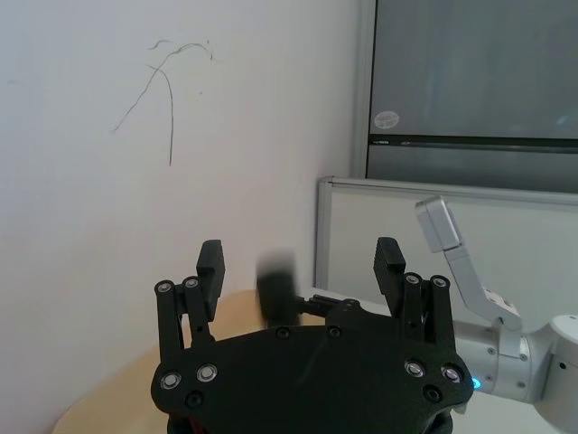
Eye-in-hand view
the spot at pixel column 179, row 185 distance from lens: 42.2 cm
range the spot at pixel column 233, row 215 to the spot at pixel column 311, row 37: 35.5 cm
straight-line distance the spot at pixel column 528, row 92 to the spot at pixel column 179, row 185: 93.6 cm
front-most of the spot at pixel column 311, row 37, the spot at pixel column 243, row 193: the spot at pixel column 243, row 193
